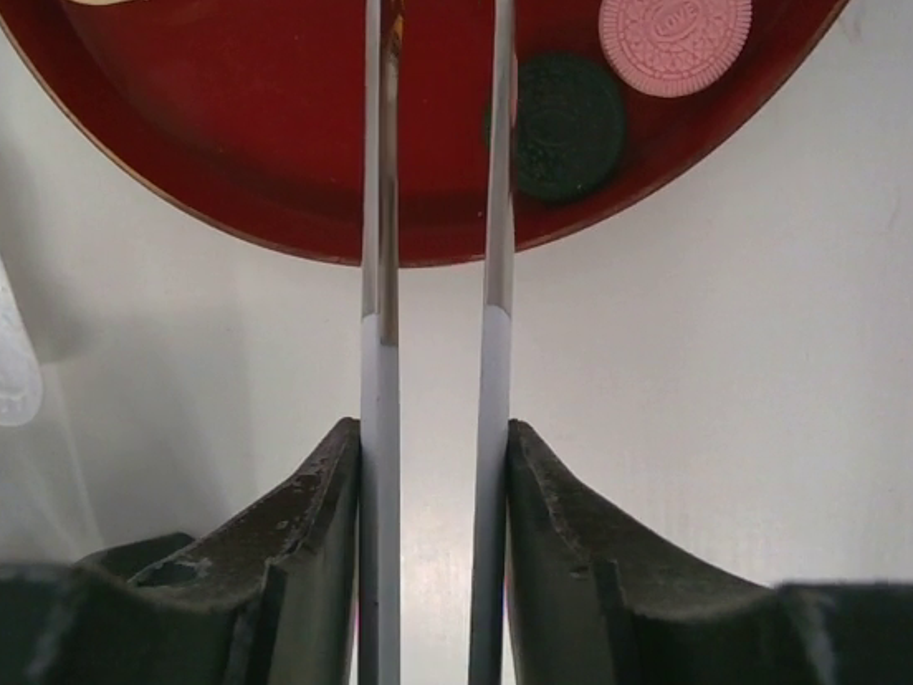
If I tell the robot to shift its gripper leftward in the camera frame, will that help it reach the pink biscuit at x=673, y=12? Answer: no
Pushing the pink biscuit at x=673, y=12 rightward: does that bring it nearer the image centre? Answer: no
